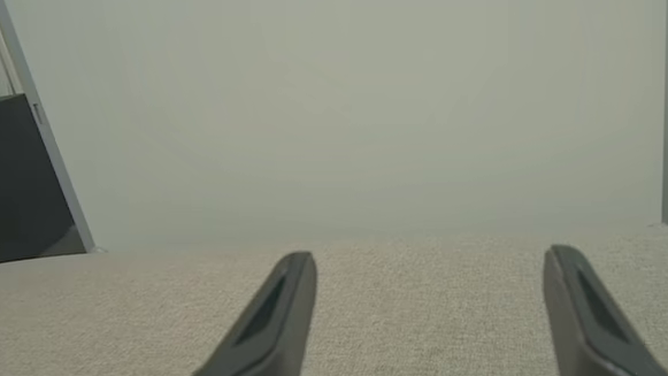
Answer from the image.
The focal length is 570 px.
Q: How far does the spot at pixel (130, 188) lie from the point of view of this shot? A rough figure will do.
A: 101 centimetres
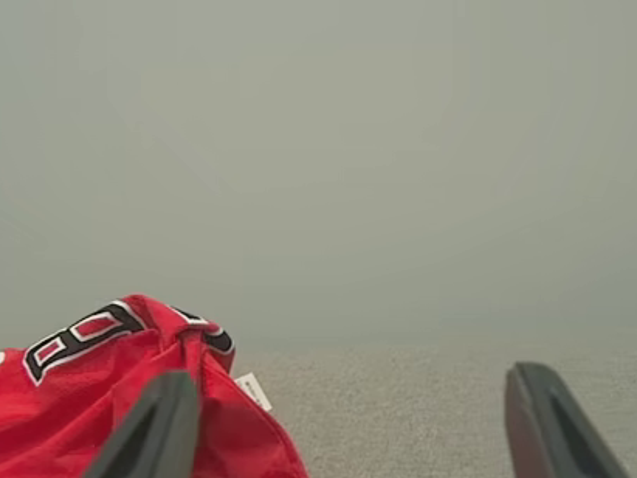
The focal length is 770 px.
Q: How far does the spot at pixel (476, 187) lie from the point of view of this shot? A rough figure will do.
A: 80 centimetres
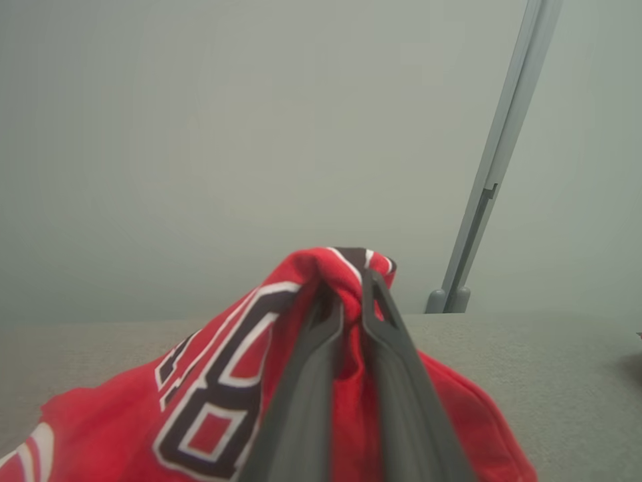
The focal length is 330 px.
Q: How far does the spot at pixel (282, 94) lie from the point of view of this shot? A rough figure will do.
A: 53 centimetres
